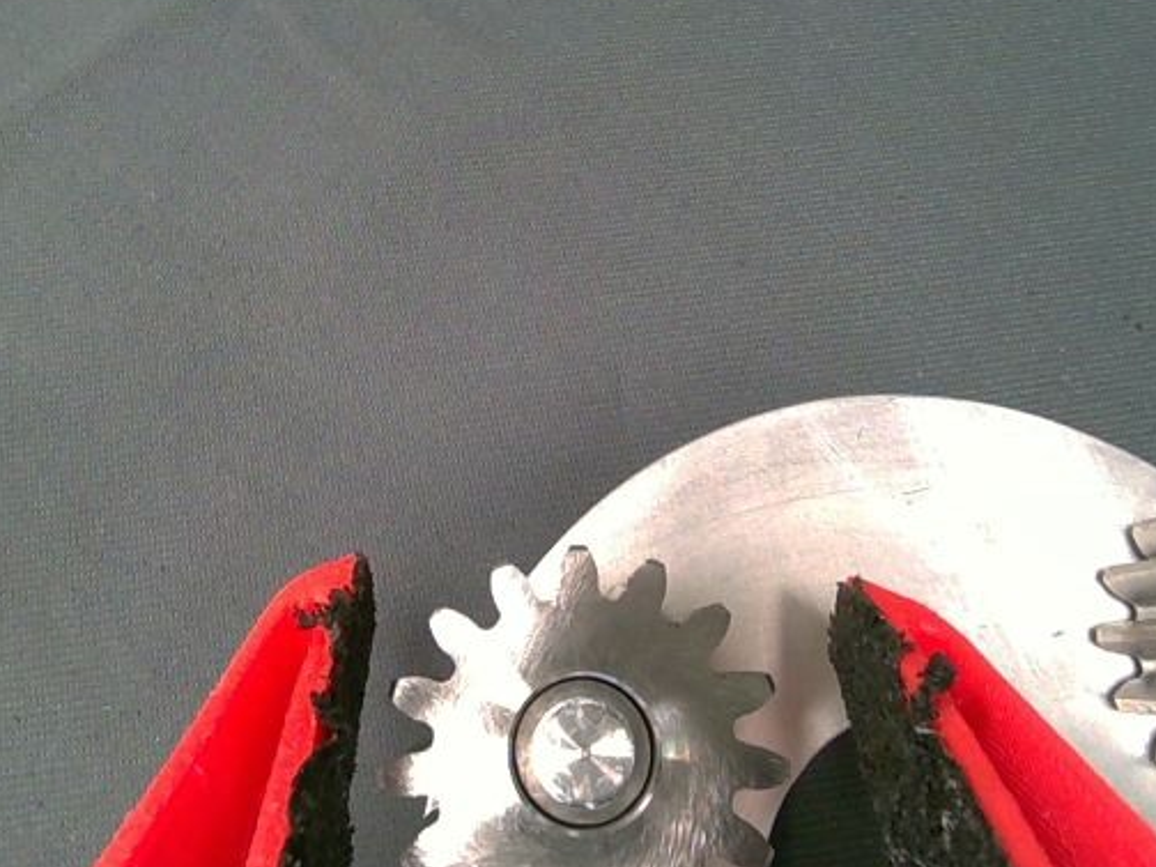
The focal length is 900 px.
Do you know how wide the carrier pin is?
Roughly 0.013 m
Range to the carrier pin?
Roughly 0.083 m
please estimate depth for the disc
Roughly 0.122 m
